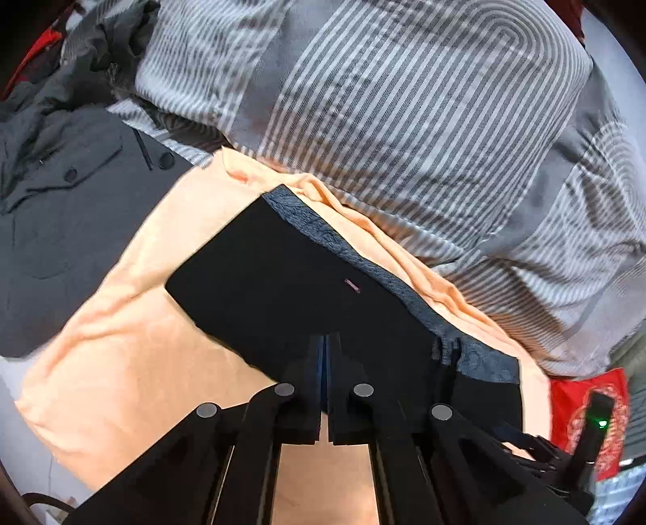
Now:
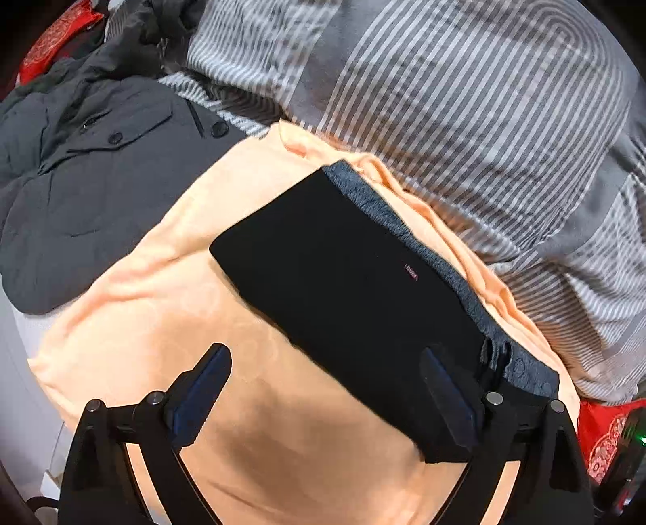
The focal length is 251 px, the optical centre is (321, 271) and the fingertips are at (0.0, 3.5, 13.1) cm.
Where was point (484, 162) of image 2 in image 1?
[420, 172]
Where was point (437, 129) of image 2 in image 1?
[371, 145]
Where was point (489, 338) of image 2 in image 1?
[439, 336]
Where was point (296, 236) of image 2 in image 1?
[241, 266]
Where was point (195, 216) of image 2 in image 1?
[149, 253]
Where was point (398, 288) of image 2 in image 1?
[340, 303]
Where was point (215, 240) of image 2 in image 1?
[169, 275]
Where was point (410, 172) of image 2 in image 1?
[347, 188]
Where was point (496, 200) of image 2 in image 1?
[434, 207]
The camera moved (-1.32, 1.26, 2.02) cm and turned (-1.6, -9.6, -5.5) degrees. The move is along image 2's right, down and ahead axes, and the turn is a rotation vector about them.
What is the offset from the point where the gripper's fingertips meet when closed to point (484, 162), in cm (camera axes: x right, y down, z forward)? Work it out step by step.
In image 1: (420, 172)
Lens distortion: too large to triangulate
Estimated depth ≈ 22.3 cm
Right of the camera ≈ 18.7 cm
Down from the camera ≈ -12.5 cm
Offset = (right, down, depth) - fingertips = (18.7, -12.5, 22.3) - (0.0, 3.5, 13.1) = (18.7, -16.0, 9.2) cm
Between the fingers? no
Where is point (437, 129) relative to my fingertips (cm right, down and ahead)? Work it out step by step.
In image 1: (371, 145)
Lens distortion: too large to triangulate
Estimated depth ≈ 22.6 cm
Right of the camera ≈ 13.0 cm
Down from the camera ≈ -15.9 cm
Offset = (right, down, depth) - fingertips = (13.0, -15.9, 22.6) - (0.0, 3.5, 13.1) = (13.0, -19.4, 9.5) cm
Between the fingers? no
